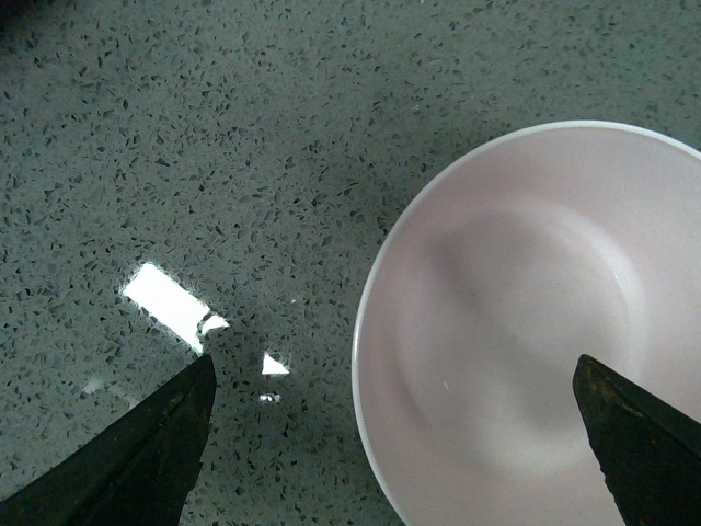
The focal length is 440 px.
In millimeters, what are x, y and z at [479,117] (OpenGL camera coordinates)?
(43, 50, -145)

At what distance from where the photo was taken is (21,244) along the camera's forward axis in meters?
0.131

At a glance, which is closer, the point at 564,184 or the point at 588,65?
the point at 564,184

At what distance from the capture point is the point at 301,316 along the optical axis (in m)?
0.138

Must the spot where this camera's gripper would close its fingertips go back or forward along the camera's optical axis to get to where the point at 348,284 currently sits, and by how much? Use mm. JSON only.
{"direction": "forward", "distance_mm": 39}

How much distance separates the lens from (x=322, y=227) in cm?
14.0

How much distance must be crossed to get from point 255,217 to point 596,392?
10.3cm

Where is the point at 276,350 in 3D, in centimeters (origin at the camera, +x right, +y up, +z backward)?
(-2.3, -2.6, -13.7)

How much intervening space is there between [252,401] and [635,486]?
10.0 cm

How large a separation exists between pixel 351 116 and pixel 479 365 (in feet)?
0.298

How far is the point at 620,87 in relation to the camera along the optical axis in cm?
14.9

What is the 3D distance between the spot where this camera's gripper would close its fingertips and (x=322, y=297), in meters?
0.044

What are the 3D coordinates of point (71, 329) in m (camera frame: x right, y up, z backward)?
(-0.085, -0.019, -0.132)

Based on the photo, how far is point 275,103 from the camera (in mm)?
140

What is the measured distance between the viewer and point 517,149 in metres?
0.105

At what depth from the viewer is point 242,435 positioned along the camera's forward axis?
5.31 inches

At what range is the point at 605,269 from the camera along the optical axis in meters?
0.142

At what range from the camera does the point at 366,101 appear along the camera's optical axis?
14.2 cm

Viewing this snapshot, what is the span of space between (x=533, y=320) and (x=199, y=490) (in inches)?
4.69

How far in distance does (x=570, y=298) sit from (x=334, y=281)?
78 mm

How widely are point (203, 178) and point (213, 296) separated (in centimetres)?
3.7

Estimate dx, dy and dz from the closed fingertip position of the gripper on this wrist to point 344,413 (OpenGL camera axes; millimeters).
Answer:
(-10, -23, -37)

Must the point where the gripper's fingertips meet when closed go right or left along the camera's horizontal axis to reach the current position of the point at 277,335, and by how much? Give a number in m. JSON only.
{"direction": "left", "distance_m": 0.031}
